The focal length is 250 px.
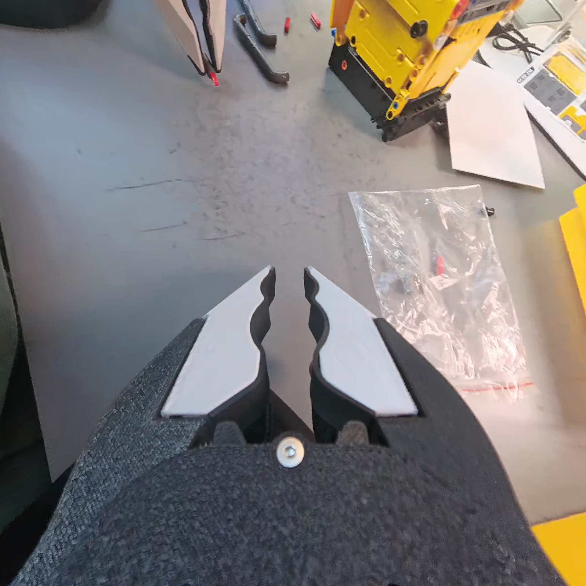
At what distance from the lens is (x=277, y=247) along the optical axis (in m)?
0.185

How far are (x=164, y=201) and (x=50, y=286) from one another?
8.8 cm

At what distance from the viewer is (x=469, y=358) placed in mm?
186

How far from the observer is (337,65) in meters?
0.238

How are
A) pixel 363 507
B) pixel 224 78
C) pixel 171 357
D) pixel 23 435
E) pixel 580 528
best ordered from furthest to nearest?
pixel 224 78, pixel 580 528, pixel 23 435, pixel 171 357, pixel 363 507

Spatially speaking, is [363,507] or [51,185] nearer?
[363,507]

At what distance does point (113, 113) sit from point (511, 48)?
17.40 inches

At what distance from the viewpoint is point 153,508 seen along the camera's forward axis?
44mm

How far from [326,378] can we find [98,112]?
25.8cm

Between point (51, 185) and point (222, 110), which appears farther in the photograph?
point (222, 110)

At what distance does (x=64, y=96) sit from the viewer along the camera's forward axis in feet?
0.617

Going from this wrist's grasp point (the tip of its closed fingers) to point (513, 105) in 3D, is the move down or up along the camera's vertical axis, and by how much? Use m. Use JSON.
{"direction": "up", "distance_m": 0.190}

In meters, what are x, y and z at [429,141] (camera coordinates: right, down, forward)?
(0.135, -0.149, 0.243)

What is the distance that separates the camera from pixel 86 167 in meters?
0.176

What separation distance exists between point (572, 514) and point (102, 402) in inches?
12.29

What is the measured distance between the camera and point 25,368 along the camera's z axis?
0.458 feet

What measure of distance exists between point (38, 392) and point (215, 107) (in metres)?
0.238

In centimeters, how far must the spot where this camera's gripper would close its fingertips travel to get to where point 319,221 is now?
6.5

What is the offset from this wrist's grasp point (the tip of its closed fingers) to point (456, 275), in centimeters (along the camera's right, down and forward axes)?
(13.6, 0.0, 5.2)

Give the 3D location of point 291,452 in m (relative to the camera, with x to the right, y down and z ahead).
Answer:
(0.000, 0.035, 0.054)

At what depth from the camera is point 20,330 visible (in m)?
0.143

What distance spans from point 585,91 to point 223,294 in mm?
469

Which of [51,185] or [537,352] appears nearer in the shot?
[51,185]

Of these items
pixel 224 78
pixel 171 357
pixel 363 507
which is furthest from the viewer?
pixel 224 78

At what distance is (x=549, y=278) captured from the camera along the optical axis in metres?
0.221

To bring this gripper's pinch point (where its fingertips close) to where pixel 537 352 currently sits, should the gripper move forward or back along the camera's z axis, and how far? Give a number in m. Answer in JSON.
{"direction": "forward", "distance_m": 0.045}

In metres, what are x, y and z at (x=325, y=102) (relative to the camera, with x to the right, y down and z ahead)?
(0.031, -0.181, 0.234)
